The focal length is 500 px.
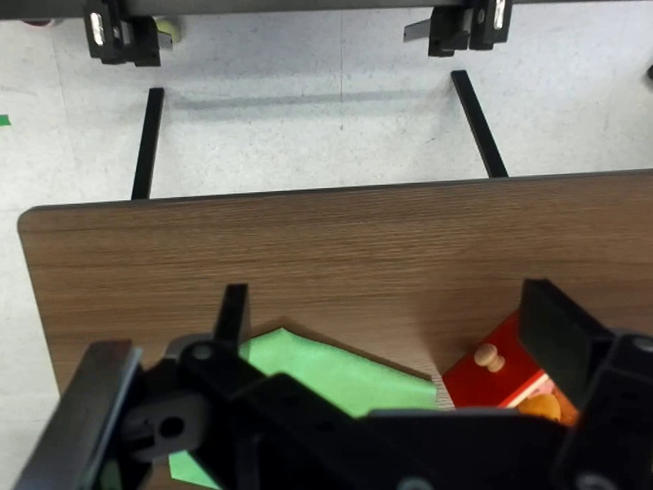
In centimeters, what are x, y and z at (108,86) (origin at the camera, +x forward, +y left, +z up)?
(108.9, 48.5, 35.2)

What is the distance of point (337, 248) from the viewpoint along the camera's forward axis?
0.488m

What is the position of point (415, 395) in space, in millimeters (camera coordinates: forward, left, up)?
(549, -97, -165)

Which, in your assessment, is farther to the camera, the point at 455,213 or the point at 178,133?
the point at 178,133

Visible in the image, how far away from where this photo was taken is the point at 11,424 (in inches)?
55.29

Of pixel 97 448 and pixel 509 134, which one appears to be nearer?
pixel 97 448

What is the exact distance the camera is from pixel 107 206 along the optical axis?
18.04 inches

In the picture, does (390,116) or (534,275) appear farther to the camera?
(390,116)

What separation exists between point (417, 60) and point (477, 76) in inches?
5.26

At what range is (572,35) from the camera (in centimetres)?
106.5

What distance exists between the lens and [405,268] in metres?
0.504

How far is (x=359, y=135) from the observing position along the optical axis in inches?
44.88

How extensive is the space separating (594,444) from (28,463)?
0.293 ft

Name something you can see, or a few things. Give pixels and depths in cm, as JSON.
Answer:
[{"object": "drawer", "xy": [483, 382], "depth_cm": 49.8}, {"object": "green cloth", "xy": [337, 374], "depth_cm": 53.4}, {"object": "table", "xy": [344, 238], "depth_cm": 48.3}]

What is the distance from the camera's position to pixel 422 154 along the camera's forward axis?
1.163 meters

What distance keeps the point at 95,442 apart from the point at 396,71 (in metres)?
1.099

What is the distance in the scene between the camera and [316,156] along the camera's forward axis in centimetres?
115.5

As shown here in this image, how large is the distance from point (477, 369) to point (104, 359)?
0.473 m
